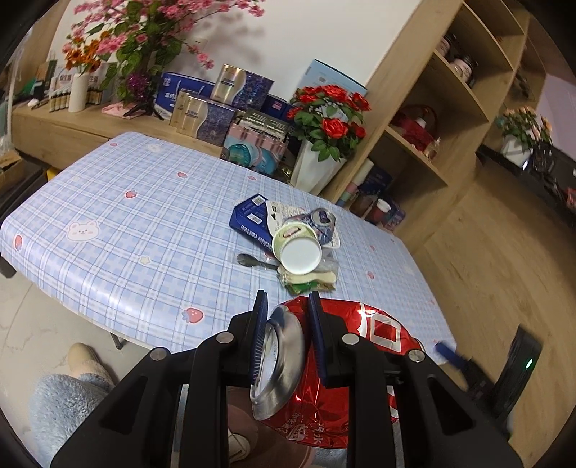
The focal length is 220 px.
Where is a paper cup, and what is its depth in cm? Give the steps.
Pixel: (297, 247)
Endpoints: (286, 224), (307, 273)
Apparent span = √((307 - 286)² + (273 - 224)²) = 53 px
Actual span ≈ 9.3 cm
Distance = focal length · actual span / apparent span = 220 · 9.3 / 53 = 38.6 cm
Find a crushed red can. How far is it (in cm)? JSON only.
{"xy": [315, 416], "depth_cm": 8.1}
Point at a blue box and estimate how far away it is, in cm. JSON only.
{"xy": [248, 218], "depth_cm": 43.3}
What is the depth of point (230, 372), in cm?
6.3
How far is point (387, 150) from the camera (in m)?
0.993
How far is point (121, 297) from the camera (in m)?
0.233
